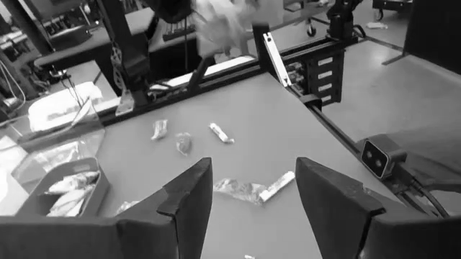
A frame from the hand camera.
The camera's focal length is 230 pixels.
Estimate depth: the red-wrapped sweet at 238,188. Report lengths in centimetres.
Approximately 35.9cm.
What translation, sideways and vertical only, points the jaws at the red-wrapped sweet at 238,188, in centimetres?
Left: 0.2cm and down: 14.9cm.
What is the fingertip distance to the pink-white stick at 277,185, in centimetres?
Approximately 24.6cm.
